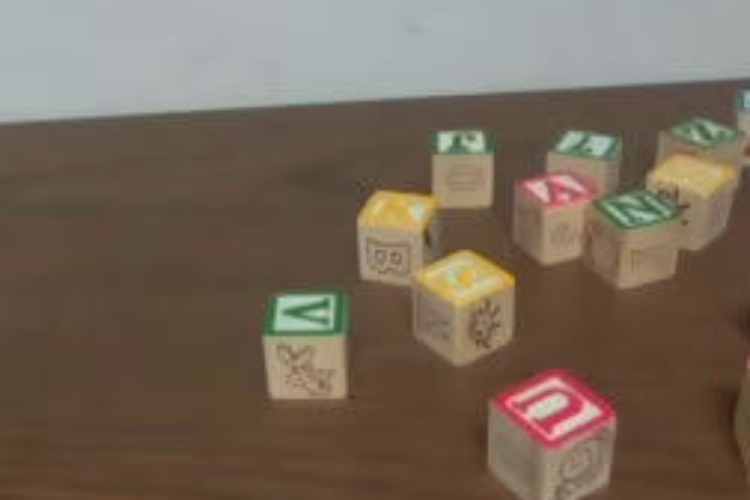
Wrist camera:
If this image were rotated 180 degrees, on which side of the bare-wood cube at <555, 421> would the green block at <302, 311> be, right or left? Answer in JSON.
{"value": "right"}
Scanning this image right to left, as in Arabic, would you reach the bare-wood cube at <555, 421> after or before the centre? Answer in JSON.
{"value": "before"}
